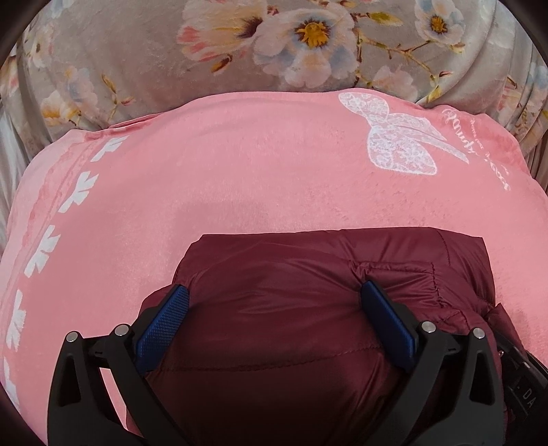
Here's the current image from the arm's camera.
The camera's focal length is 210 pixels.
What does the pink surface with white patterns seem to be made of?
It seems to be made of soft fabric.
In terms of depth, which comes first from the camera: the surface at 349,246 or the pink blanket located at 239,178?
The surface at 349,246.
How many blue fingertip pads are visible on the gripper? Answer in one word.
Two
how much further is the surface at 113,190 than the maroon puffer jacket located at 308,308 from the cam
Give it in m.
0.146 metres.
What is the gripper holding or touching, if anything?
The gripper's fingertips are touching a dark maroon, puffy piece of fabric.
Depth estimate for the surface at 141,365, please. Give it in m.
0.056 metres.
